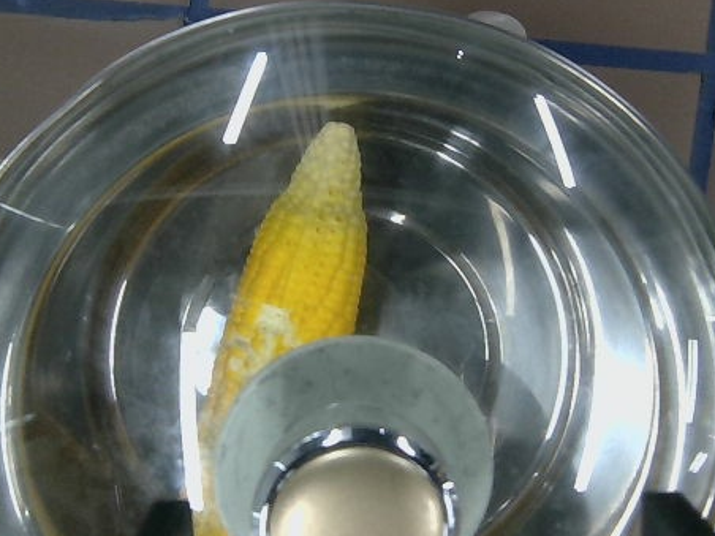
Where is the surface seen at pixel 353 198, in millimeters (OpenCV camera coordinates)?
(-1, -25, 265)

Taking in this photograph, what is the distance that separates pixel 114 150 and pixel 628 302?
17.0 centimetres

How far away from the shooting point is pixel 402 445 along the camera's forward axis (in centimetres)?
16.0

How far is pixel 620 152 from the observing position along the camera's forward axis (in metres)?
0.21

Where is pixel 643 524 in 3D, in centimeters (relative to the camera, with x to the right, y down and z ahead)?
(5.6, 5.1, 14.5)

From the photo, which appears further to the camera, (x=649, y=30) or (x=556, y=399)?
(x=649, y=30)

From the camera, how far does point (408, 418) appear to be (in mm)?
169

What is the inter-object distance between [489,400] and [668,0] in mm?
202

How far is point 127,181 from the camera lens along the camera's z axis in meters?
0.22

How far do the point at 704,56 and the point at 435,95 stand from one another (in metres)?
0.19

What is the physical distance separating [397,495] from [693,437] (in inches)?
4.92

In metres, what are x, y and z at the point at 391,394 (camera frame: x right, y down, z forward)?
(0.008, 0.030, 0.172)

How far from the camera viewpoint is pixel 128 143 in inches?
8.39

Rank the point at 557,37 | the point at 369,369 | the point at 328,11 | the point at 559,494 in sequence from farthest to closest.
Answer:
the point at 557,37 → the point at 559,494 → the point at 328,11 → the point at 369,369

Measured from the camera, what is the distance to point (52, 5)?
0.33 metres

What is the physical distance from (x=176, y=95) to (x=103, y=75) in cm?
2.1

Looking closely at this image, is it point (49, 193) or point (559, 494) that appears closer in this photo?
point (49, 193)

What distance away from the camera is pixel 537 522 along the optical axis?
11.37 inches

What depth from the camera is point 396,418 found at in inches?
6.53

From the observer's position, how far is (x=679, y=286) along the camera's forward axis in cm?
22.3

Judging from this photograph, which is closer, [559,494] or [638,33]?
[559,494]

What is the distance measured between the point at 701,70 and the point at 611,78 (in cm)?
4.3

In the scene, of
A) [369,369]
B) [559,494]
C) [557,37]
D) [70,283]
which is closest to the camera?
[369,369]
